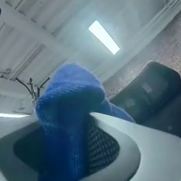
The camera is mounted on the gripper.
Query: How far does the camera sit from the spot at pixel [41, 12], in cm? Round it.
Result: 130 cm.
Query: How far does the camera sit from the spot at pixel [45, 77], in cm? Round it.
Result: 262 cm.
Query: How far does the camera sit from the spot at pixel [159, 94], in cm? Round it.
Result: 39 cm.
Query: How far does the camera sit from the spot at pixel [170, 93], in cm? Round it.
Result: 36 cm.
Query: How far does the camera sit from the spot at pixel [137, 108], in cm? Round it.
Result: 46 cm.
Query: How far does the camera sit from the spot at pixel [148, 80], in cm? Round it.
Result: 42 cm.
